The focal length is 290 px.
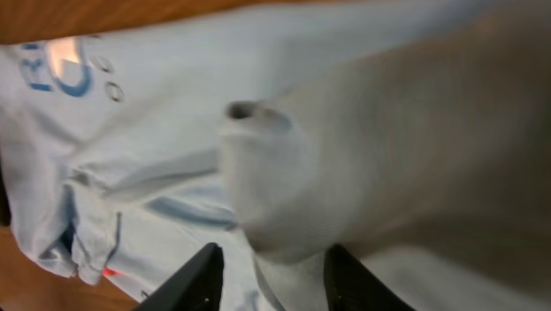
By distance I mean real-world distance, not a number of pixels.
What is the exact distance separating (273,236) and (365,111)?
0.055m

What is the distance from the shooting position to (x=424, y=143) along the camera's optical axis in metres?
0.099

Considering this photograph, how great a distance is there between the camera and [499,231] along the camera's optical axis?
9.7 cm

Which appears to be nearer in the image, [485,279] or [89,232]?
[485,279]

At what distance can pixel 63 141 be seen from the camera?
25.2 centimetres

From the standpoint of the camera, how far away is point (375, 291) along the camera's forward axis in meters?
0.062

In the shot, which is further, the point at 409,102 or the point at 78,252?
the point at 78,252

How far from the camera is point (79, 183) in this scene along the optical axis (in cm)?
24.3

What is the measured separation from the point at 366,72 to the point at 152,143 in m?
0.142

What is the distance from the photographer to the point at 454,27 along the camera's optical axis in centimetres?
9.1

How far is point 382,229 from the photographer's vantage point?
0.108 metres

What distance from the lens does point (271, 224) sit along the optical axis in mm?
102

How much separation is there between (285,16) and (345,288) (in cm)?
10.5

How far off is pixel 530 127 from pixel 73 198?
31.5 cm

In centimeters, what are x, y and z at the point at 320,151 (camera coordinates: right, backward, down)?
(1.5, -9.9, -0.1)

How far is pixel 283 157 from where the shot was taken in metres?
0.098

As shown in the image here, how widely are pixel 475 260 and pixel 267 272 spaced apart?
0.075 metres

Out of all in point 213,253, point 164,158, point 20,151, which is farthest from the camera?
point 20,151

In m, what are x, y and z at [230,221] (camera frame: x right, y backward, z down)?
(-0.026, -0.164, 0.038)

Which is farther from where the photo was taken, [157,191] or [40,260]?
[40,260]

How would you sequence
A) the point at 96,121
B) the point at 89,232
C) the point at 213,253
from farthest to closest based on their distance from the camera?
the point at 89,232
the point at 96,121
the point at 213,253

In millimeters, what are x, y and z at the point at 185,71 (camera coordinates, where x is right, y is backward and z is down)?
(-49, -156, -46)

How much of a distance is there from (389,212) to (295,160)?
0.133 ft
